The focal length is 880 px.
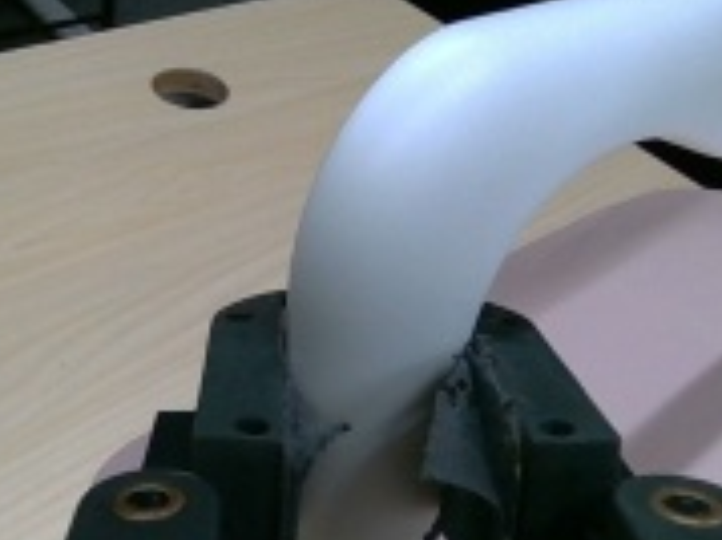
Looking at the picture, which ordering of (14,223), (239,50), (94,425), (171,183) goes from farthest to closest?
(239,50), (171,183), (14,223), (94,425)

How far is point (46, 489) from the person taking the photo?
1.052ft

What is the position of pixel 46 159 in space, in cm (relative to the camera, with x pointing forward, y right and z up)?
(47.3, -17.3, 6.1)

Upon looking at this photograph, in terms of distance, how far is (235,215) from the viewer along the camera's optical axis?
0.47 m

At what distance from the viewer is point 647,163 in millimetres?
622

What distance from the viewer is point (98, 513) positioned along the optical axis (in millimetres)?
67

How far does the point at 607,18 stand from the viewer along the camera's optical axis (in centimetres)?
9.4

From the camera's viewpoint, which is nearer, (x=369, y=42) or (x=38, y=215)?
(x=38, y=215)

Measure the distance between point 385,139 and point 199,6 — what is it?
202.9 cm

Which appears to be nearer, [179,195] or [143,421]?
[143,421]

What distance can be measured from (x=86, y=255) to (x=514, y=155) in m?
0.37

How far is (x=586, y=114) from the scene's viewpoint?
0.09 m

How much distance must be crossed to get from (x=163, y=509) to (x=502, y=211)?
0.145ft

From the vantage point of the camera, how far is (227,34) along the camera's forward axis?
629 mm

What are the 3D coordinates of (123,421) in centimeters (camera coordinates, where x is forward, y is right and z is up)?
(35.4, -9.9, -6.3)

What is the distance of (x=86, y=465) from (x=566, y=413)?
0.29 meters

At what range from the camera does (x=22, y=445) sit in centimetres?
33.3
